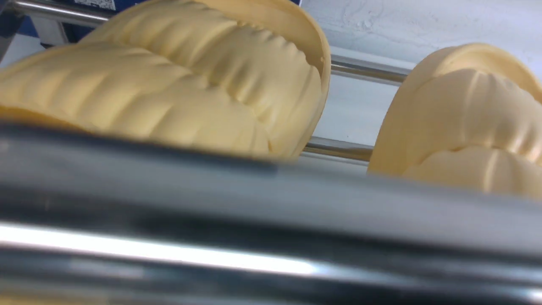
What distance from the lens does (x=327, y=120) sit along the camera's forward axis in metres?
0.299

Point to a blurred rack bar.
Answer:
[254, 212]
